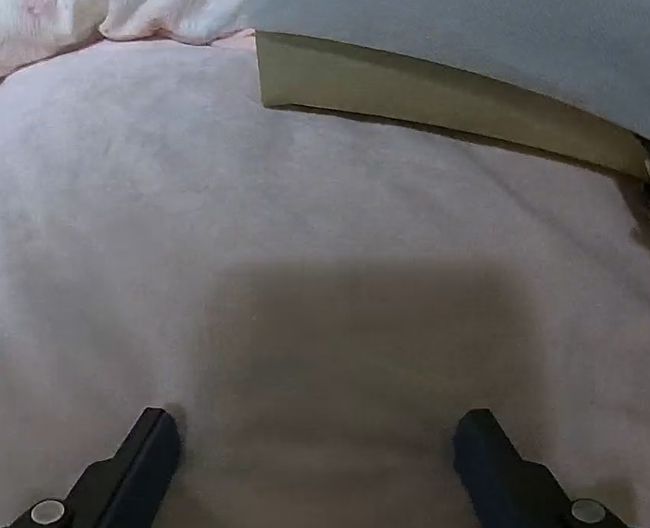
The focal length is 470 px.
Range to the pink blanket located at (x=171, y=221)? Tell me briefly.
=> Approximately 156 mm.
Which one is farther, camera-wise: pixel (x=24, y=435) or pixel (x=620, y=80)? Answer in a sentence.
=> Pixel (x=620, y=80) lies farther out.
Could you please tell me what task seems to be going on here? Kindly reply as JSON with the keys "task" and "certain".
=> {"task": "unclear; the open gripper is over a fabric-covered surface and isn't holding anything", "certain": false}
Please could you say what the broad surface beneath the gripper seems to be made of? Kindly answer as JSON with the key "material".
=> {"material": "soft fabric"}
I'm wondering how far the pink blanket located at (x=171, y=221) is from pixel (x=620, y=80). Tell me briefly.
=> Best guess: 161 mm.
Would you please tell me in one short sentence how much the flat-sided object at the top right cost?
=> I'm sorry, but its price can't be told from the photo.
